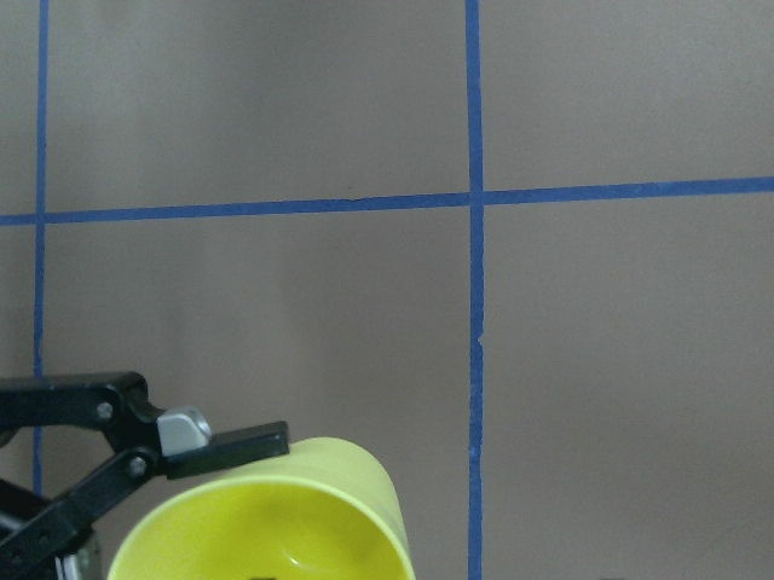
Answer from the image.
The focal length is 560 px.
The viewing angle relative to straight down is 15°.
